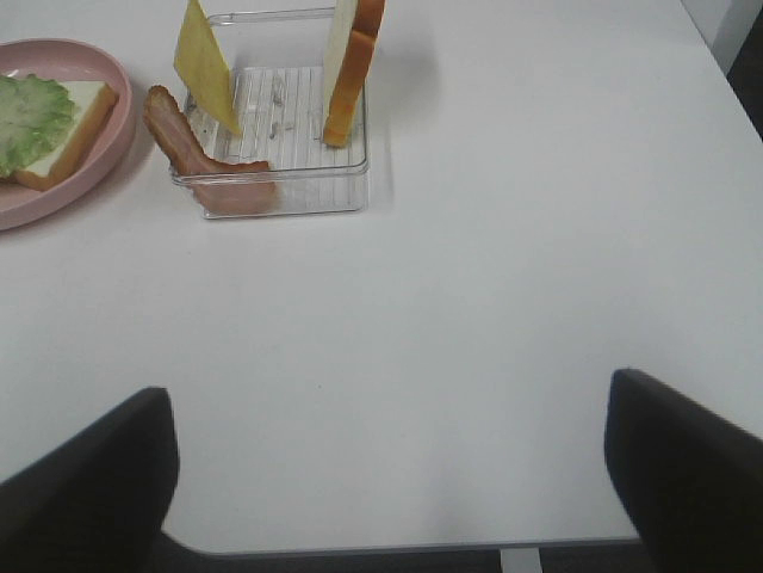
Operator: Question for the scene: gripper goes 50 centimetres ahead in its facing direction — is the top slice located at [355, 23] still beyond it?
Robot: no
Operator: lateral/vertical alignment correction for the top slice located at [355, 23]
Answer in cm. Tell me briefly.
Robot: Approximately 1.0 centimetres left and 8.0 centimetres up.
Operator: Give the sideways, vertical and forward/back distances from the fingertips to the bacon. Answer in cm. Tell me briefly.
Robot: The fingertips need to go 13.4 centimetres left, 2.0 centimetres up and 29.7 centimetres forward.
